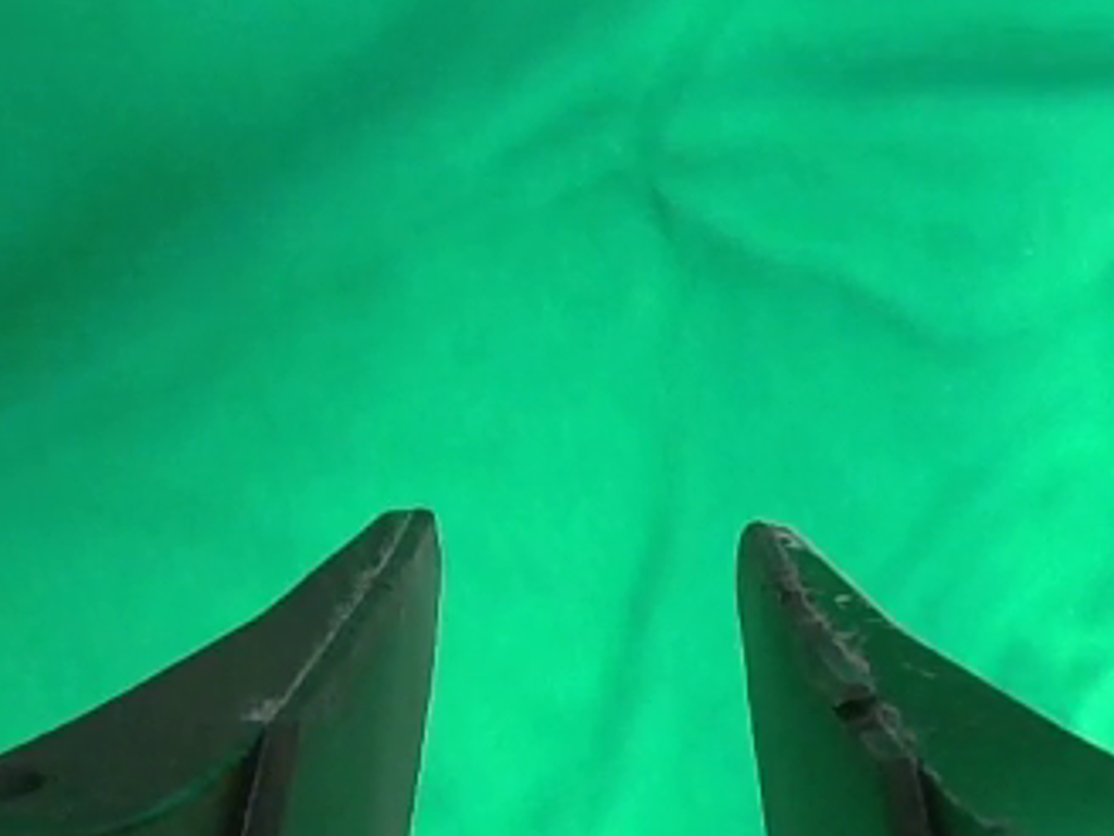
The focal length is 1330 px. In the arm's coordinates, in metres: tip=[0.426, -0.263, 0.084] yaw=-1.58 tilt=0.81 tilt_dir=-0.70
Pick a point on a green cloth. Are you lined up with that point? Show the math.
Green cloth: at (185, 69)
Spot straight below the gripper: (349, 415)
Gap right in the picture ≈ -0.023 m
Gap up in the picture ≈ 0.052 m
Picture right, in the arm's axes = (cos(yaw), sin(yaw)) = (cos(-1.58), sin(-1.58)) = (-0.009, -1.000)
Picture up, in the arm's axes = (-sin(yaw), cos(yaw)) = (1.000, -0.009)
Move = gap right × picture right + gap up × picture up = -0.023 × (-0.009, -1.000) + 0.052 × (1.000, -0.009) = (0.052, 0.023) m
Goal = tip + move = (0.426, -0.263) + (0.052, 0.023) = (0.478, -0.240) m
Distance to move = √(0.052² + 0.023²) = 0.057 m
Lined up (within 0.02 m)? 0.057 ≥ 0.02, so no
